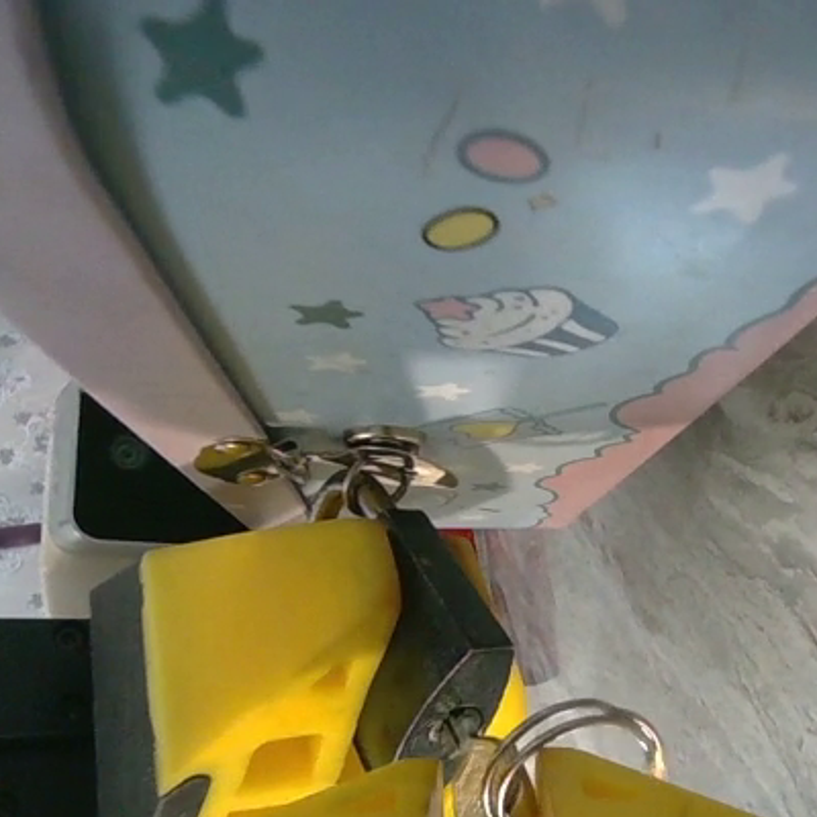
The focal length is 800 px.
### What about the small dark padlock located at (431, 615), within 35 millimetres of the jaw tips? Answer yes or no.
Yes.

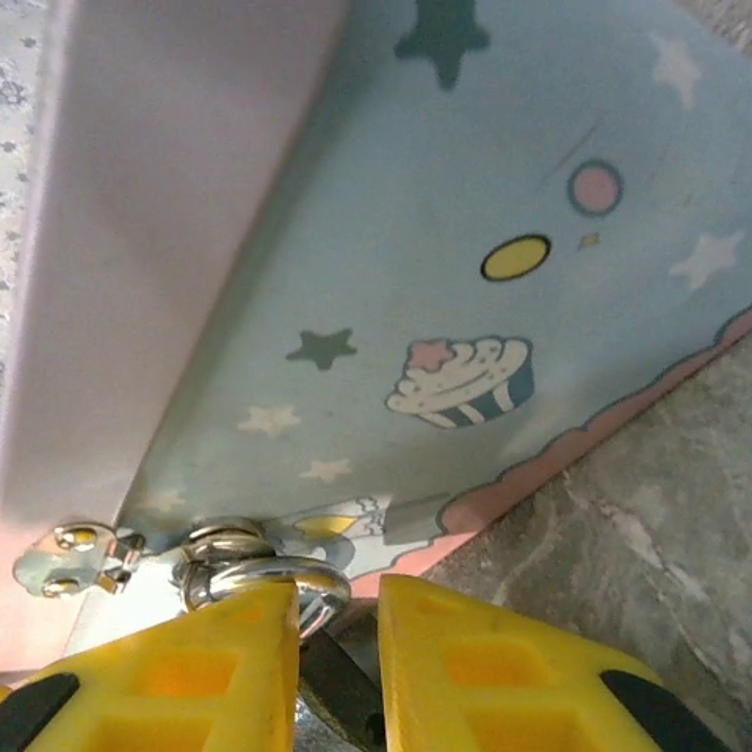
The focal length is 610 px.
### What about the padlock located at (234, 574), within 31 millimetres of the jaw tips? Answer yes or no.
Yes.

